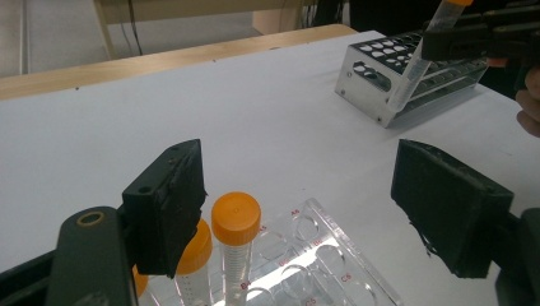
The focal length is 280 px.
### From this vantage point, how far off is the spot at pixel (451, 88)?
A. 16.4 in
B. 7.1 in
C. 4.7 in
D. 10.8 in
A.

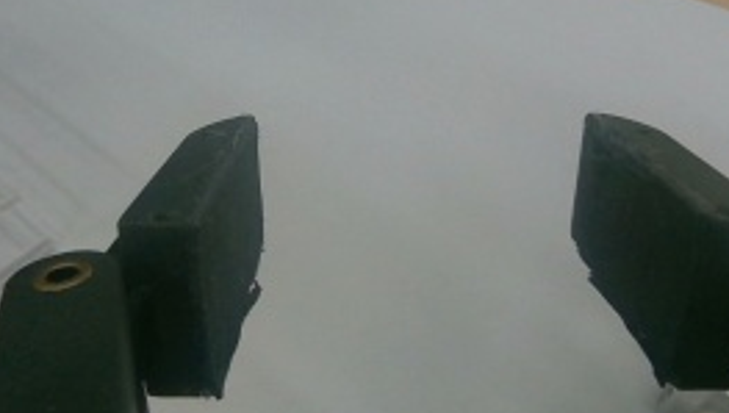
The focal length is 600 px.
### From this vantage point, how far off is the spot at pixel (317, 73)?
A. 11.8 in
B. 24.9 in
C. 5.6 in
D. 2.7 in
A.

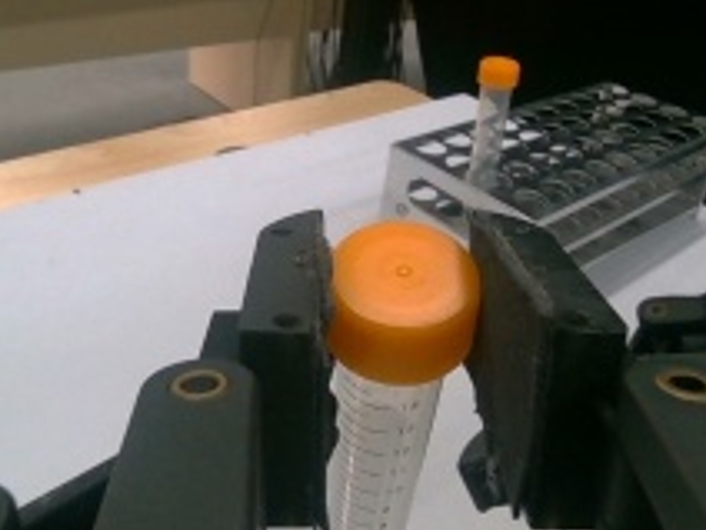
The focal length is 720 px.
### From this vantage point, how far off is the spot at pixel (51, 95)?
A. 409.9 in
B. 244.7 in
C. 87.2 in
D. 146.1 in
C.

